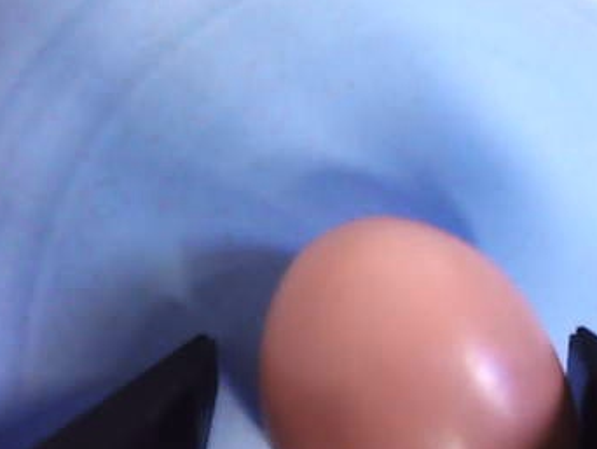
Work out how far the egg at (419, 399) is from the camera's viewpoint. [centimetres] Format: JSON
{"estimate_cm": 10.3}
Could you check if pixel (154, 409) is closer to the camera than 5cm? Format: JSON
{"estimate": false}
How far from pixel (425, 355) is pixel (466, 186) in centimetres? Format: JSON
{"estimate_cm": 5.9}
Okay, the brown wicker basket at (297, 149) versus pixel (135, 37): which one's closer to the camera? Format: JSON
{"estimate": null}
